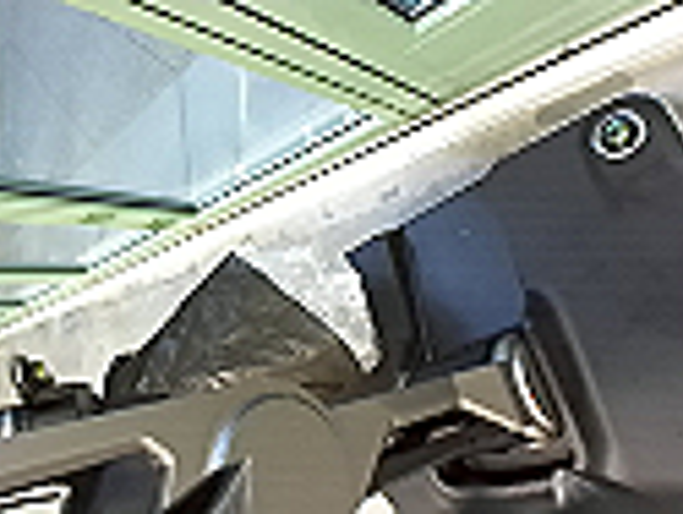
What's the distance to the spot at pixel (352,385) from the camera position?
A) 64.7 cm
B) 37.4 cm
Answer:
A
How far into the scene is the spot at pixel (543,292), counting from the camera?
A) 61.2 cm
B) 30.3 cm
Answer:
A
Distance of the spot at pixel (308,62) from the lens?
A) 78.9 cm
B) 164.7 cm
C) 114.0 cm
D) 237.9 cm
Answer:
A
